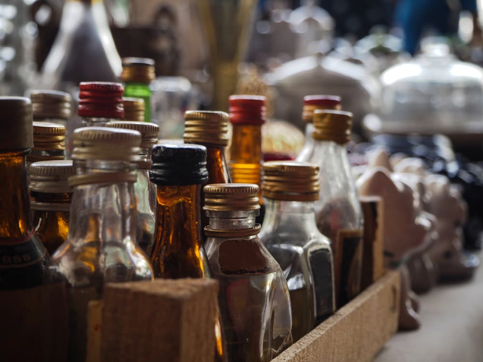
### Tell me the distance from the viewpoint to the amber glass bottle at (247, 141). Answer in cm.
43.4 cm

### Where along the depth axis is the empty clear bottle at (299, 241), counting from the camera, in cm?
38.3 cm

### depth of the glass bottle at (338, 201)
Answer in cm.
44.3 cm

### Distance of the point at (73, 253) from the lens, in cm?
29.9 cm

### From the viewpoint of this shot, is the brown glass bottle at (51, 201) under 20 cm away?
No

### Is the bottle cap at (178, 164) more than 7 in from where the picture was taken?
Yes

